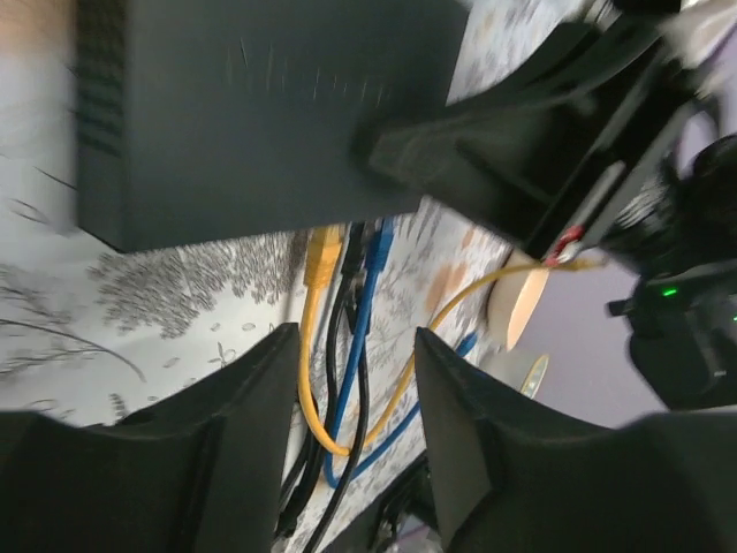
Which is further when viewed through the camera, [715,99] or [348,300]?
[348,300]

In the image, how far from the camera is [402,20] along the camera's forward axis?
0.540 ft

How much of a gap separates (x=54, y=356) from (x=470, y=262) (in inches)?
14.32

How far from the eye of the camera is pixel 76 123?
111 millimetres

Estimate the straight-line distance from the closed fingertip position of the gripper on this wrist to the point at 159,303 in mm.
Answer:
68

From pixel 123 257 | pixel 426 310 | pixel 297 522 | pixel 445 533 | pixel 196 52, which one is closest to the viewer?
pixel 445 533

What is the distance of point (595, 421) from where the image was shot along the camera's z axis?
710 mm

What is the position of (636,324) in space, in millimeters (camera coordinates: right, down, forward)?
(157, 25, 254)

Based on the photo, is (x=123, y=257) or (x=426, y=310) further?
(x=426, y=310)

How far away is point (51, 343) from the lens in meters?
0.128

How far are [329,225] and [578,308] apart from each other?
63.3 cm

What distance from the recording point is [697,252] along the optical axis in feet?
0.791

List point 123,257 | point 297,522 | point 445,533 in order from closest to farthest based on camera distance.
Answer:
point 445,533 → point 123,257 → point 297,522

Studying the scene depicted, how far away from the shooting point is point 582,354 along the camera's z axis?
0.706 metres

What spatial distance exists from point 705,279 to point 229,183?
25.3 centimetres

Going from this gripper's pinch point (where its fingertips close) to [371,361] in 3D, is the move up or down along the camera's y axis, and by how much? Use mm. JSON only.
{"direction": "down", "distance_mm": 39}

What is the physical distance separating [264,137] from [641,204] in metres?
0.176

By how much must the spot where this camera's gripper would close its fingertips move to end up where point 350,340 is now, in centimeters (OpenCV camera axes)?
(-0.4, 1.9, 13.4)

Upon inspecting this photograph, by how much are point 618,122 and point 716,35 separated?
58 mm

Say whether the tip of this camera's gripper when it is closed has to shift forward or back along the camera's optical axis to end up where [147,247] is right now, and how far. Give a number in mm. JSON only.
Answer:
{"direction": "back", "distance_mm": 35}

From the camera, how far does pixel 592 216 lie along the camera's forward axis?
0.187 metres

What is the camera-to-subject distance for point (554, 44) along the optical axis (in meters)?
0.198

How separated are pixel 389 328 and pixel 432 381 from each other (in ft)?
0.754

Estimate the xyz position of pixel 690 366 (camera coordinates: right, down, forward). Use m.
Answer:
(0.179, 0.047, 0.241)

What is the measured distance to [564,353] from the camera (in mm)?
719

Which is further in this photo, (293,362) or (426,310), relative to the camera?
(426,310)

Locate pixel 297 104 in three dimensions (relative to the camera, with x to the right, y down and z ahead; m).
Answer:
(-0.019, -0.054, 0.138)
